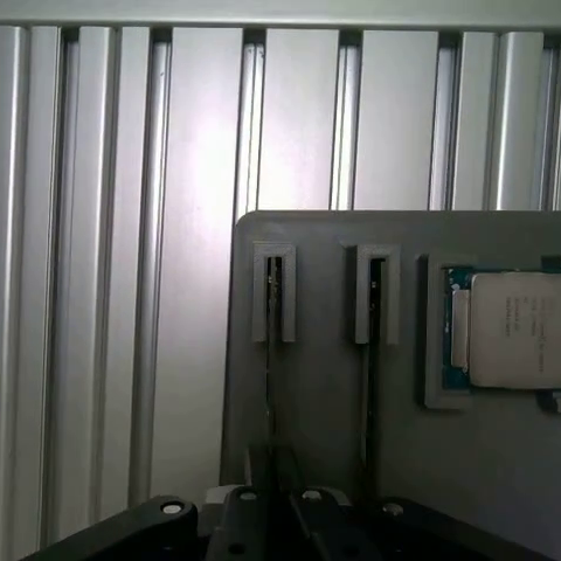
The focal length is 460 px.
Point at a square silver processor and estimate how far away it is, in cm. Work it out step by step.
Position in the image: (524, 329)
Opposite edges: (522, 389), (524, 271)
Span in pixels = √((524 − 522)² + (389 − 271)²) = 118 px
True span ≈ 4.4 cm
Depth = focal length × true span / span in pixels = 460 × 4.4 / 118 = 17.2 cm
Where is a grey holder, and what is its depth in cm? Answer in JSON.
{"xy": [329, 444], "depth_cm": 18.7}
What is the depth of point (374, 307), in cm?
17.7
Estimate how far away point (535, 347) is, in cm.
16.9
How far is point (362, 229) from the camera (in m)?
0.185
